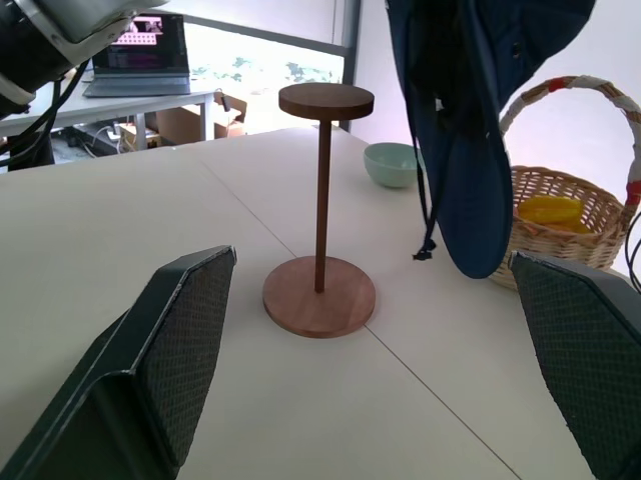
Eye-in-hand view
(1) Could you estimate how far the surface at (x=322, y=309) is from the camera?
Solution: The camera sees the surface at (x=322, y=309) at a depth of 454 mm.
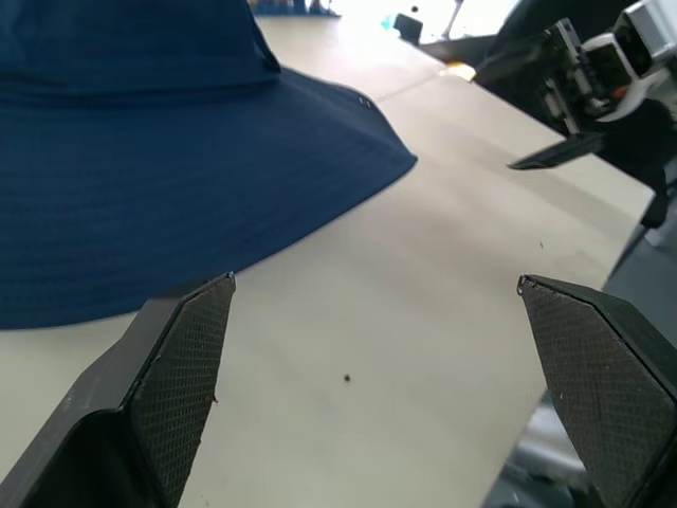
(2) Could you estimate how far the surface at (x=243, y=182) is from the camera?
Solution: The camera sees the surface at (x=243, y=182) at a depth of 236 mm.
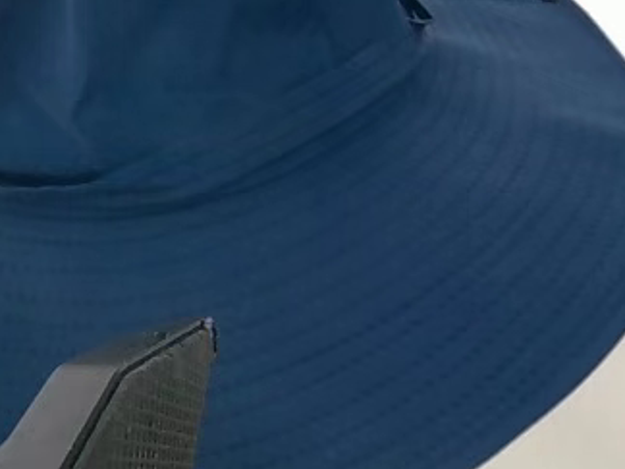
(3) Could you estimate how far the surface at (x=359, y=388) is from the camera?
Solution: The camera sees the surface at (x=359, y=388) at a depth of 156 mm.
